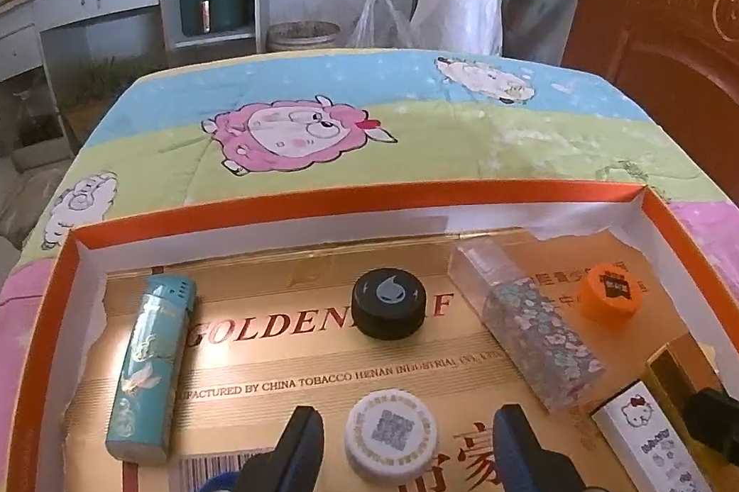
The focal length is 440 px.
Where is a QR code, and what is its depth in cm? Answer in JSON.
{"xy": [391, 441], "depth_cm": 12.8}
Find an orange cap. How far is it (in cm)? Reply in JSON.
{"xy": [612, 291], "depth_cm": 18.3}
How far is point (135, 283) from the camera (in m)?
0.172
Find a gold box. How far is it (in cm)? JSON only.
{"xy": [679, 386], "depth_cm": 15.6}
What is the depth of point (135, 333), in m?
0.141
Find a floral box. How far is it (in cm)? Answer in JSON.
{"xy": [540, 344], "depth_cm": 14.9}
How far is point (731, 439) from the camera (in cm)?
10.5
